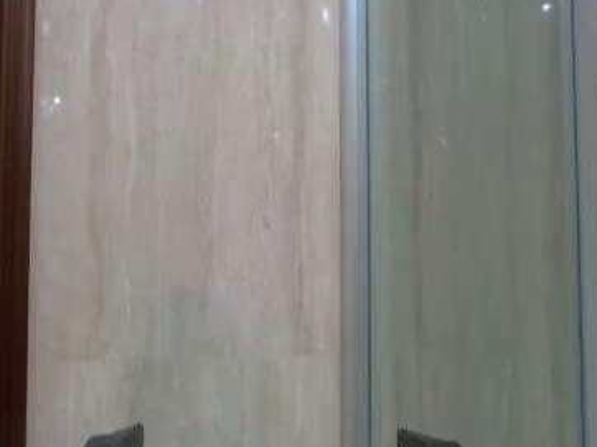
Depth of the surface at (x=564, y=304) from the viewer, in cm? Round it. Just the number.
63
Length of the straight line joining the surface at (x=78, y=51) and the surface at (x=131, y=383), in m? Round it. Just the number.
0.36
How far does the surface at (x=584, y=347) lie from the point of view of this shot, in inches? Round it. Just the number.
24
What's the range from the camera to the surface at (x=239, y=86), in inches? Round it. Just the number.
34
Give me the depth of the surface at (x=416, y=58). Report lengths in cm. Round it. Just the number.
108
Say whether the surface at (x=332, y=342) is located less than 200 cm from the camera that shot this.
yes
